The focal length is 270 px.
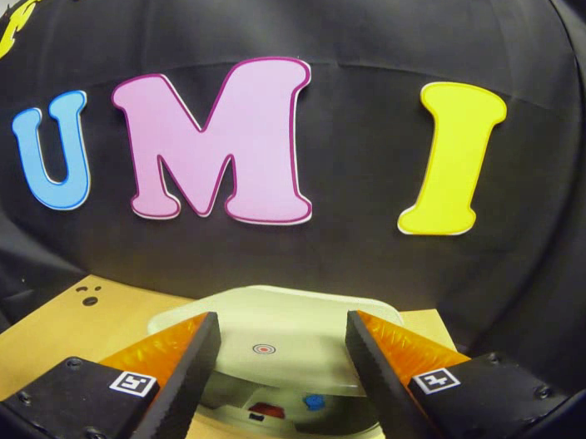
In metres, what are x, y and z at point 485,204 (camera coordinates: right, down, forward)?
(0.354, -0.024, 0.397)

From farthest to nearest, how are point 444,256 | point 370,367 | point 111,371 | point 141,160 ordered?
point 444,256 → point 141,160 → point 370,367 → point 111,371

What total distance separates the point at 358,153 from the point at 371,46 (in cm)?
19.0

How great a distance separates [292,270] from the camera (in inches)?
20.40

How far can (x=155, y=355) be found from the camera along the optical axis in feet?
0.294

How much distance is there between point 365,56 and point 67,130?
0.571m

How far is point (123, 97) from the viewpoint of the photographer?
352mm

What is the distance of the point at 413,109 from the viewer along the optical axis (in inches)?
13.15

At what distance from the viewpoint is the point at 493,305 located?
0.524m

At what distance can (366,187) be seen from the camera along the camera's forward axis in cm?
40.7

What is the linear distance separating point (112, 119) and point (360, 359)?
0.528m

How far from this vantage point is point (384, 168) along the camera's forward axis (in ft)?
1.270

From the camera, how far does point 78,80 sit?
322 millimetres

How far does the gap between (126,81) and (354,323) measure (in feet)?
1.661

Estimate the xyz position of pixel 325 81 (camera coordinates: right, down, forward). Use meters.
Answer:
(0.049, -0.220, 0.331)

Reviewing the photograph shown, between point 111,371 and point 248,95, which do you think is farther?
point 248,95

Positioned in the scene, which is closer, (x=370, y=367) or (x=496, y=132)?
(x=370, y=367)

